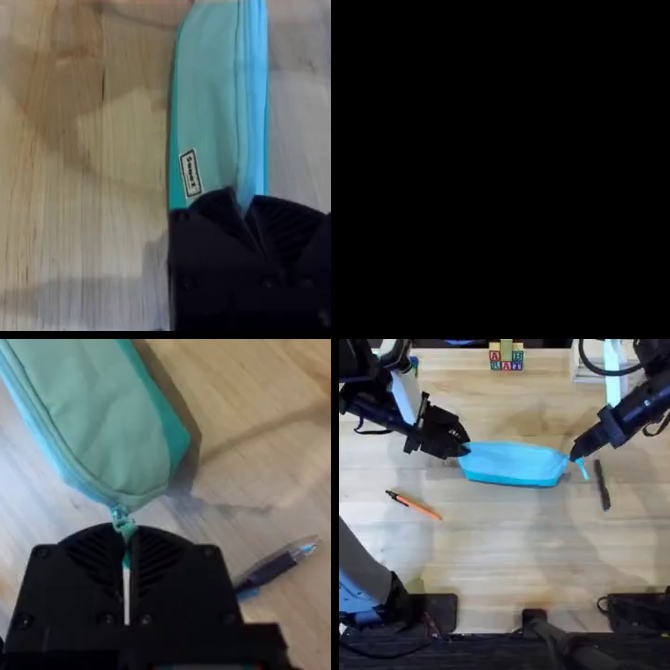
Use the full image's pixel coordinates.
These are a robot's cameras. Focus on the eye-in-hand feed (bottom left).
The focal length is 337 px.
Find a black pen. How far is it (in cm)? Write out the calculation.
Pixel: (277, 563)
Edges: (271, 554), (282, 574)
Size in the image = sqrt((282 - 271)^2 + (574 - 554)^2) = 23 px
Actual size ≈ 1.6 cm
Distance from the camera = focal length * actual size / size in the image = 337 * 1.6 / 23 = 23.4 cm
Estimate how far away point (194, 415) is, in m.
0.250
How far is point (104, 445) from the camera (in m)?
0.211
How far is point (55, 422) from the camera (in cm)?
19.9
